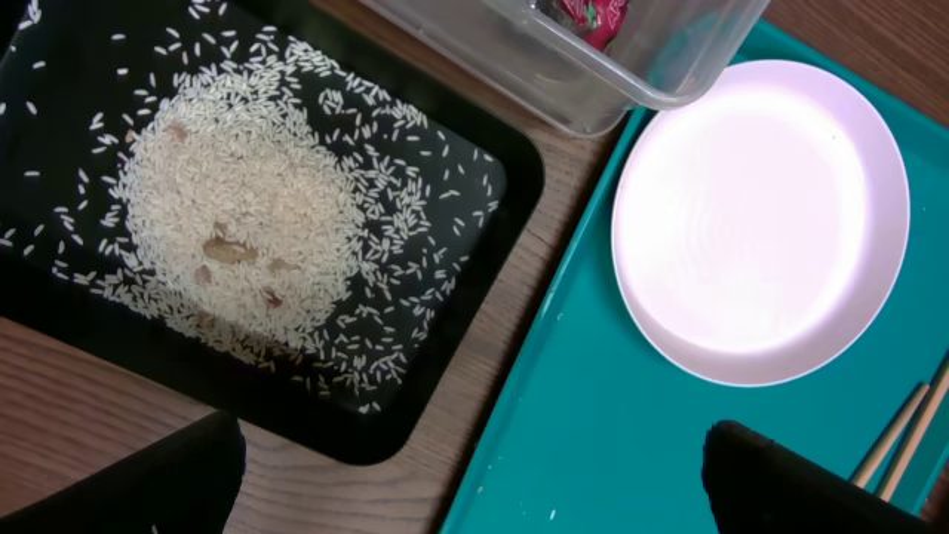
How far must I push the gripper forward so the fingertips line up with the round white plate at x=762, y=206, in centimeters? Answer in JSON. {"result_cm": 20.8}
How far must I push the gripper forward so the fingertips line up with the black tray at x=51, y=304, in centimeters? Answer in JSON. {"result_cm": 13.7}
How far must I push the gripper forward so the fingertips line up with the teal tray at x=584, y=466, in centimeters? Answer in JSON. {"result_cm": 14.5}
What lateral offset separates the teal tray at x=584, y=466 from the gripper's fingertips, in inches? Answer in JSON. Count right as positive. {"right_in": 2.7}
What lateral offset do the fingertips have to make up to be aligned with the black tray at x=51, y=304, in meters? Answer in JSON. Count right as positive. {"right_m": -0.214}
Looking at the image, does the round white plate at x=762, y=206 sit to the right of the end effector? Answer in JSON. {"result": true}
